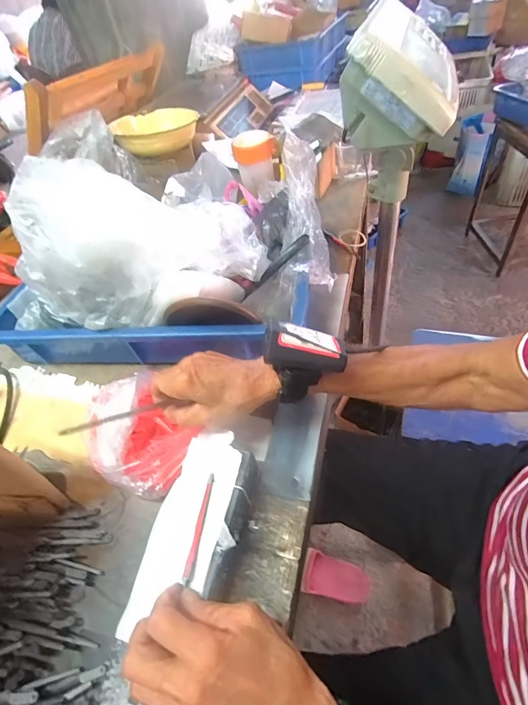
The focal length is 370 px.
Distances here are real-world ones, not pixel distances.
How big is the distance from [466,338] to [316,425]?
881mm

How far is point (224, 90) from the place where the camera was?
1173 millimetres

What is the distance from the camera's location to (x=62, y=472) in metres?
0.42

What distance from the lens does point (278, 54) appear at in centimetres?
111.6

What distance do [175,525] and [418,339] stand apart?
38.56 inches

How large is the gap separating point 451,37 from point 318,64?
159.8 cm

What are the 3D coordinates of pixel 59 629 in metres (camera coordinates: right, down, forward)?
(-0.167, 0.226, 0.315)

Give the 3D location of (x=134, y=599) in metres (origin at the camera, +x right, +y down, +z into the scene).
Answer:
(-0.099, 0.189, 0.294)

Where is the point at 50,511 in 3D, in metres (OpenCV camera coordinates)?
(-0.216, 0.159, 0.383)

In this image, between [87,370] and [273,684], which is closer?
[273,684]

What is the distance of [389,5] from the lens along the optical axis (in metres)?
0.53

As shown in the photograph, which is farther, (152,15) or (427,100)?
(152,15)

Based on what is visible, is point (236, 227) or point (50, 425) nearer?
point (50, 425)

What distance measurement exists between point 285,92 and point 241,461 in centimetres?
123.2

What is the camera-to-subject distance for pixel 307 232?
1.593 feet

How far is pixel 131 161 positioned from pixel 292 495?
2.194ft

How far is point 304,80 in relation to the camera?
3.870 ft

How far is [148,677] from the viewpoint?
233 mm

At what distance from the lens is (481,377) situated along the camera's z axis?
0.33m

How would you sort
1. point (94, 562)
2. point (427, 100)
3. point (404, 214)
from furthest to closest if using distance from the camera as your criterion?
point (404, 214) > point (427, 100) > point (94, 562)

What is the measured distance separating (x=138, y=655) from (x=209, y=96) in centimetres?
140.9

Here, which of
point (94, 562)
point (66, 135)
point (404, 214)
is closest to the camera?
point (94, 562)

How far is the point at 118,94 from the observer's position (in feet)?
3.22
